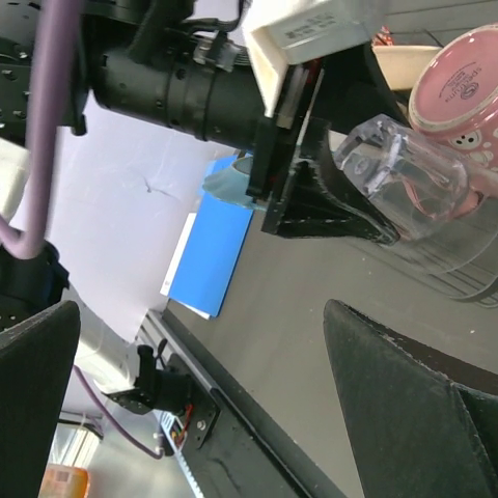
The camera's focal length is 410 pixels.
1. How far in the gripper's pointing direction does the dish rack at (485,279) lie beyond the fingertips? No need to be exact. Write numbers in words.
Thirteen centimetres.
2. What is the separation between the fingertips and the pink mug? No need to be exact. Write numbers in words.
Twenty-five centimetres.
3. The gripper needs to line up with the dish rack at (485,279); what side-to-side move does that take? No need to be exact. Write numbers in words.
Right by twenty-four centimetres.
